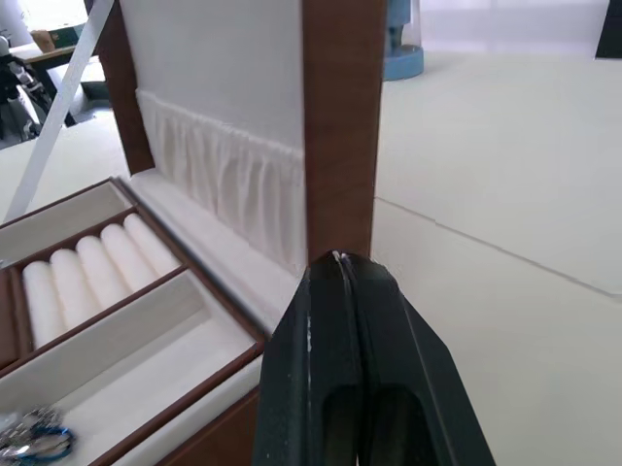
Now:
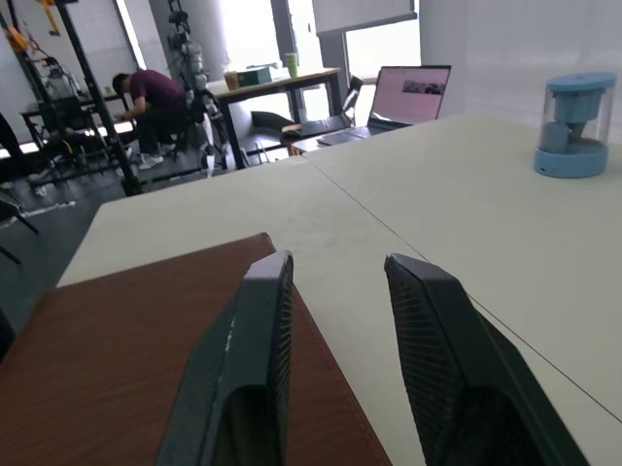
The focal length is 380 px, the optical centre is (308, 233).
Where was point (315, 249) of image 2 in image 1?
hidden
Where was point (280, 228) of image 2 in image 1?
hidden
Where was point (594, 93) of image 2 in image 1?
out of view
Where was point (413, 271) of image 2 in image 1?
on the gripper
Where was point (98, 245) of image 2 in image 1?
out of view
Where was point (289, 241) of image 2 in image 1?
hidden
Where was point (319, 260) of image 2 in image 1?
hidden
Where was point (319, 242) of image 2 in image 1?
hidden
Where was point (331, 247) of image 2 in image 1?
hidden
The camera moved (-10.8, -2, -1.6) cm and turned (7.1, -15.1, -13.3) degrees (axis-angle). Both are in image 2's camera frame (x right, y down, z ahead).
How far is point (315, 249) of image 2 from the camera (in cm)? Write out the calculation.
Same point in image 1: hidden, so can't triangulate
Depth by eye ≈ 42.9 cm
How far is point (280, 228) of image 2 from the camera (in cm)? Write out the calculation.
Same point in image 1: hidden, so can't triangulate
Depth by eye ≈ 49.5 cm
